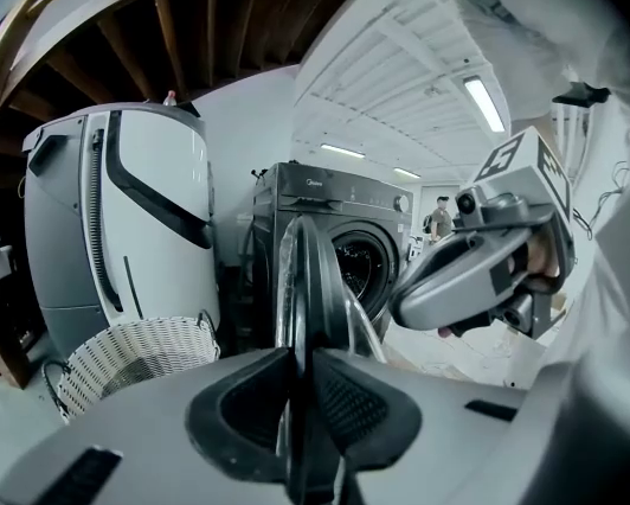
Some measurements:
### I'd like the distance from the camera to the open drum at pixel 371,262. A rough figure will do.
78 centimetres

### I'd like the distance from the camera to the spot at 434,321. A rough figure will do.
10 centimetres

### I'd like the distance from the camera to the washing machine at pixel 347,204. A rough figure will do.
56 centimetres

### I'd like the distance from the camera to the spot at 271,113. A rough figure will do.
164 centimetres

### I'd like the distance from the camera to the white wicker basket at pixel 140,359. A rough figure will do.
35 centimetres

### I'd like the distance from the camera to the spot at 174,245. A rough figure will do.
43 centimetres

